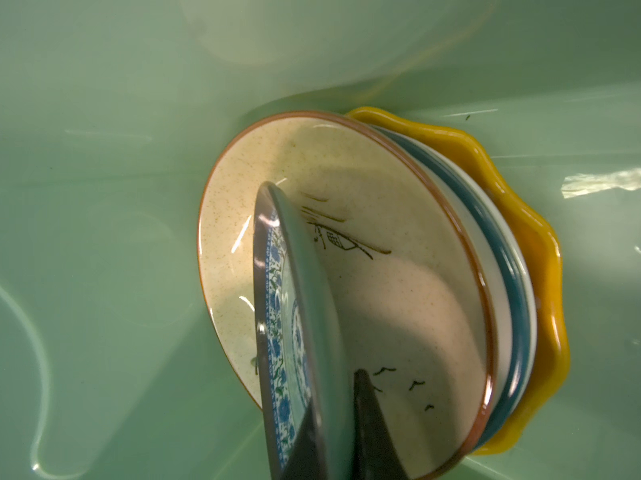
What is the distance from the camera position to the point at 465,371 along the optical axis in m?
0.10

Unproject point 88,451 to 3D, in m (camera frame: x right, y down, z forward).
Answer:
(-0.125, 0.107, 0.157)

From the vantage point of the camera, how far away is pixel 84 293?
146 millimetres

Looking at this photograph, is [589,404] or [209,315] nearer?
[589,404]

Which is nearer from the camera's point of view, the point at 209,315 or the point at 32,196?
the point at 32,196

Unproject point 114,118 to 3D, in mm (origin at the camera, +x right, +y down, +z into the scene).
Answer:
(-94, -53, 129)

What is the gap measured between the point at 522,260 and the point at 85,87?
186 mm

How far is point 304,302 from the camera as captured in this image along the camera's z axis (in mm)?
85

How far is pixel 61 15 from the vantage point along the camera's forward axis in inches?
3.93

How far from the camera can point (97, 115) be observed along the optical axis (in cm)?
12.4

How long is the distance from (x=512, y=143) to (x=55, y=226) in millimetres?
216

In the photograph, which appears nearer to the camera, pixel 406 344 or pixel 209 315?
pixel 406 344

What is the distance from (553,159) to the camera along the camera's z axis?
0.361 feet

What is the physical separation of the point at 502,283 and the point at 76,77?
17.9 centimetres

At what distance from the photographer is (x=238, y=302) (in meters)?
0.18

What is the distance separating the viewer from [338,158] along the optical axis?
11.3 cm

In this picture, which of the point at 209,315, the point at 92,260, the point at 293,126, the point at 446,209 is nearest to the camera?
the point at 446,209

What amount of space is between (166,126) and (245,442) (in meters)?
0.21

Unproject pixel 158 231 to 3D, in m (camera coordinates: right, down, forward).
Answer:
(-0.097, -0.005, 0.168)

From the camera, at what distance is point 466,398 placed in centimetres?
9.9

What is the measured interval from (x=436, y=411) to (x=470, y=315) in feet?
0.15

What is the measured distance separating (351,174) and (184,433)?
0.639 feet

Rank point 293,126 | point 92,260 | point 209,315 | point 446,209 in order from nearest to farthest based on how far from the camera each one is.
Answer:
point 446,209, point 293,126, point 92,260, point 209,315
